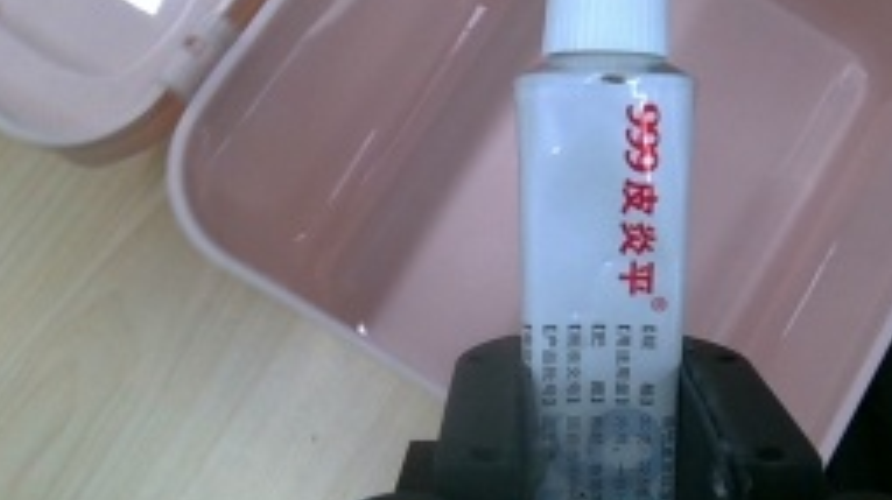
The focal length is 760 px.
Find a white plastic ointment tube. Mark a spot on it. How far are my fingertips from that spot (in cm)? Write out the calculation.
Where the fingertips would meet: pixel (589, 403), depth ≈ 11.4 cm
White plastic ointment tube: pixel (603, 103), depth ≈ 8.8 cm
Forward = object depth - fingertip depth = 8.8 - 11.4 = -2.6 cm
Right of the fingertips ≈ -0.1 cm
Down from the fingertips ≈ -3.7 cm
Distance = sqrt(forward^2 + right^2 + down^2) = sqrt((-2.6)^2 + (-0.1)^2 + (-3.7)^2) = 4.5 cm
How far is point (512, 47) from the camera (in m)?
0.300
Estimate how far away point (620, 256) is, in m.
0.092
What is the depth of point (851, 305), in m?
0.201
